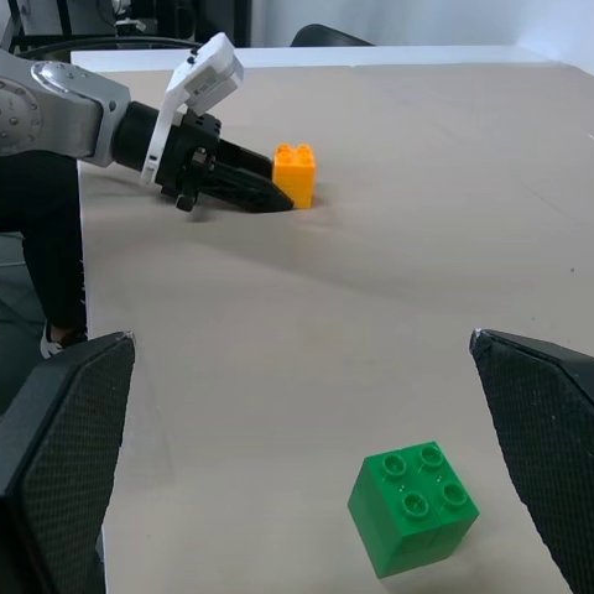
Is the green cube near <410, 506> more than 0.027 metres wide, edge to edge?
yes
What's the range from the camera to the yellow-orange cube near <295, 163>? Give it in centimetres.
Depth: 36.9 centimetres.
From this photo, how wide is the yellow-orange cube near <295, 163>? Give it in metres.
Roughly 0.032 metres.
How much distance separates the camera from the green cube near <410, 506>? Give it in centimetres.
It's 17.0 centimetres away.
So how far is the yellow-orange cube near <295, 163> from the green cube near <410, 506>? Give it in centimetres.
Straight line: 26.3 centimetres.
